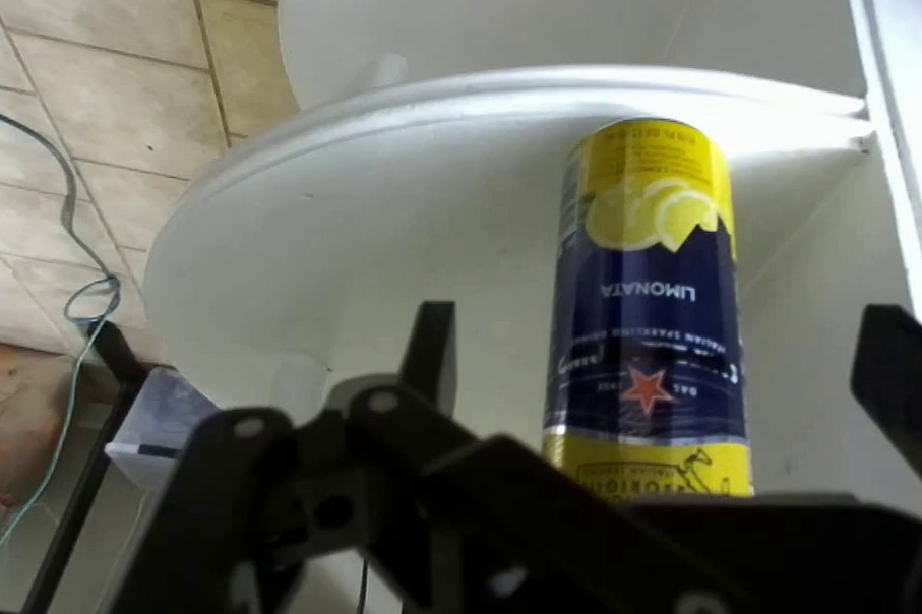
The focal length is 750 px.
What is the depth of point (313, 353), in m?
0.440
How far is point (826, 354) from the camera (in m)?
0.256
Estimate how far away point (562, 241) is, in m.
0.240
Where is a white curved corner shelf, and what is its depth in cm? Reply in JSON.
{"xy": [315, 218], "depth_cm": 32.1}
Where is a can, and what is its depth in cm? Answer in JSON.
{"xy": [650, 320], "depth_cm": 20.2}
